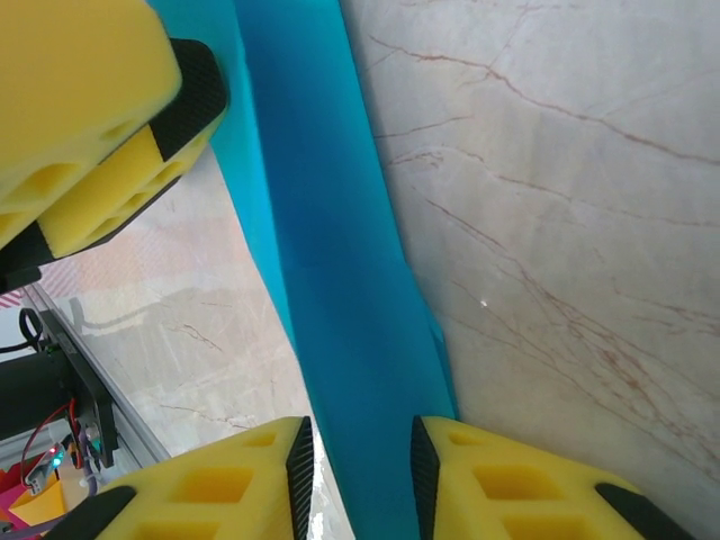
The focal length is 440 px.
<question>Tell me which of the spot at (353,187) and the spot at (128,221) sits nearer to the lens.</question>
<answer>The spot at (353,187).</answer>
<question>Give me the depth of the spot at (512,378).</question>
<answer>7.8 centimeters.</answer>
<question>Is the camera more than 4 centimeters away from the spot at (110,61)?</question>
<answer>Yep.</answer>
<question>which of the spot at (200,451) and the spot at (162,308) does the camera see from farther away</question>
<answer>The spot at (162,308).</answer>
